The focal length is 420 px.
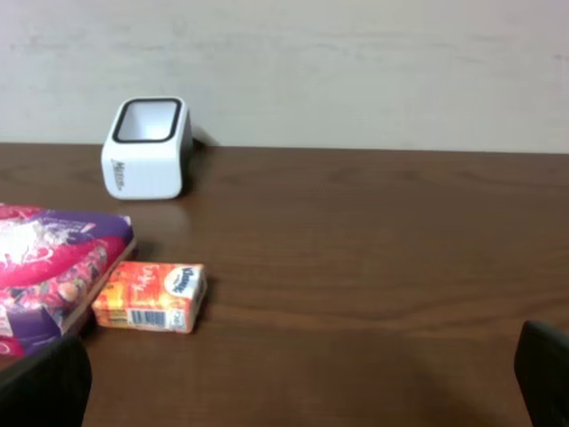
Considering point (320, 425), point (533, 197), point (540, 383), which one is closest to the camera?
point (540, 383)

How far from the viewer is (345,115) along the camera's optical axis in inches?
22.60

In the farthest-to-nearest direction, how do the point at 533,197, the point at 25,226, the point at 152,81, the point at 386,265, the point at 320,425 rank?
the point at 152,81 > the point at 533,197 > the point at 386,265 > the point at 25,226 > the point at 320,425

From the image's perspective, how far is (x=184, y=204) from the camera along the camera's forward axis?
18.91 inches

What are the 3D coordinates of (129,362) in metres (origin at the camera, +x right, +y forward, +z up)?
(-0.107, 0.296, -0.104)

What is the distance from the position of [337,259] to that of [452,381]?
14.7cm

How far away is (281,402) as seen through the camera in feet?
0.87

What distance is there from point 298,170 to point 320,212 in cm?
10.4

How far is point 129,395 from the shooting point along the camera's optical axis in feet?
0.90

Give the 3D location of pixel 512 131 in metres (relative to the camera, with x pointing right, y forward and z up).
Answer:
(0.306, 0.558, 0.110)

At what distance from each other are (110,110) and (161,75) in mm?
98

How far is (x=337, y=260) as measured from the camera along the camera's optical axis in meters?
0.39

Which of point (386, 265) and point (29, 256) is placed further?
point (386, 265)

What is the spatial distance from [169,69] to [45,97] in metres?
0.20

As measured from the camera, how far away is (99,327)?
324mm

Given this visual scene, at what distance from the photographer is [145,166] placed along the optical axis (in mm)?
463

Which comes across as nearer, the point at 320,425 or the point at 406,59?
the point at 320,425

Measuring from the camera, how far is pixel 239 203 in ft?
1.57

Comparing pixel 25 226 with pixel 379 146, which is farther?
pixel 379 146

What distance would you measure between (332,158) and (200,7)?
0.827 ft

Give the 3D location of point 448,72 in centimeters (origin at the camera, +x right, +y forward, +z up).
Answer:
(20.8, 52.8, 17.8)

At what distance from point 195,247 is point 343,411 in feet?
0.70

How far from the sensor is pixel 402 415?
10.03 inches
